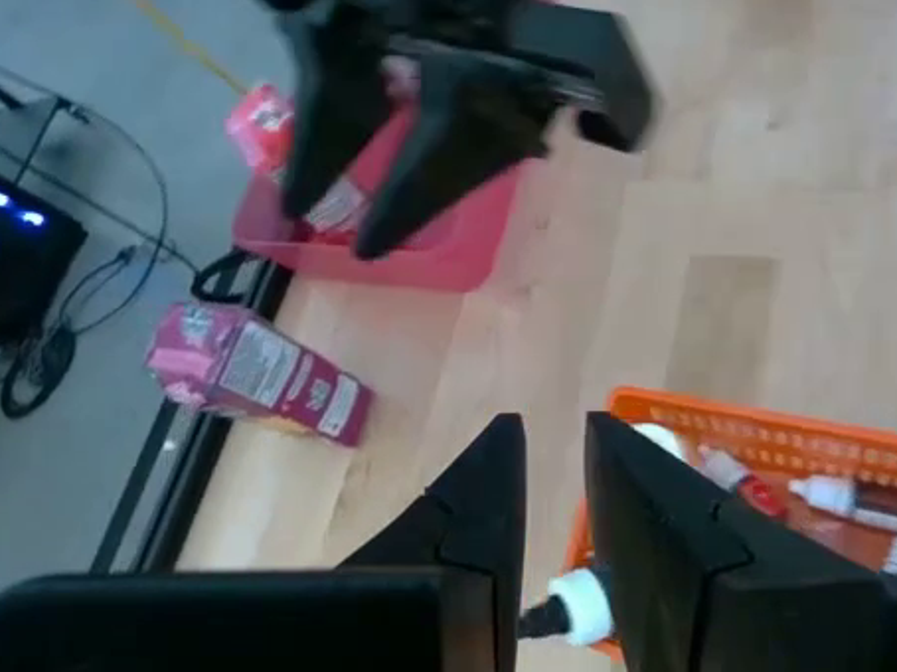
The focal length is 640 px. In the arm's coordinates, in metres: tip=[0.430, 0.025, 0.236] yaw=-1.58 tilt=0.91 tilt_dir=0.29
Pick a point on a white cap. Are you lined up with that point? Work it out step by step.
White cap: at (577, 603)
Going straight down, the gripper lands at: (691, 589)
Error right in the image ≈ -0.037 m
Error up in the image ≈ -0.011 m
Image right, in the arm's axes = (cos(yaw), sin(yaw)) = (cos(-1.58), sin(-1.58)) = (-0.009, -1.000)
Image up, in the arm's axes = (-sin(yaw), cos(yaw)) = (1.000, -0.009)
Move = error right · image right + error up · image up = -0.037 · (-0.009, -1.000) + (-0.011) · (1.000, -0.009) = (-0.011, 0.037) m
Goal = tip + move = (0.430, 0.025) + (-0.011, 0.037) = (0.419, 0.062) m
Distance to move = √((-0.011)² + 0.037²) = 0.039 m
Lined up (within 0.02 m)? 0.039 ≥ 0.02, so no
